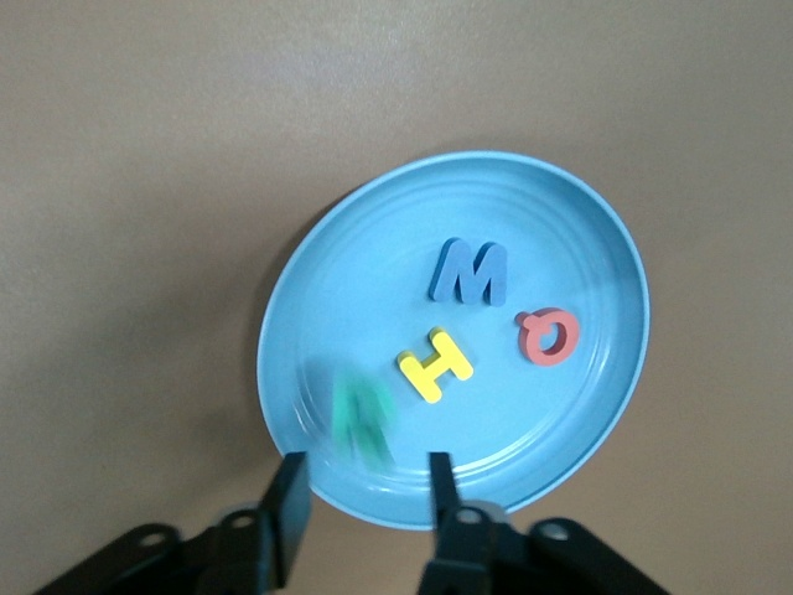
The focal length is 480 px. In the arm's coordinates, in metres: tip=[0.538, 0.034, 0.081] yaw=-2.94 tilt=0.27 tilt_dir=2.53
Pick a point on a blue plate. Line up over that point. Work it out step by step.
Blue plate: at (524, 422)
Spot straight below the gripper: (344, 368)
Gap right in the image ~ 0.101 m
Gap up in the image ~ -0.045 m
Image right, in the arm's axes = (cos(yaw), sin(yaw)) = (cos(-2.94), sin(-2.94)) = (-0.980, -0.200)
Image up, in the arm's axes = (-sin(yaw), cos(yaw)) = (0.200, -0.980)
Move = gap right * image right + gap up * image up = 0.101 * (-0.980, -0.200) + (-0.045) * (0.200, -0.980) = (-0.108, 0.024) m
Goal = tip + move = (0.538, 0.034) + (-0.108, 0.024) = (0.430, 0.058) m
Length of the move = sqrt((-0.108)**2 + 0.024**2) = 0.111 m
Lined up to begin with (within 0.02 m)? 0.111 >= 0.02, so no
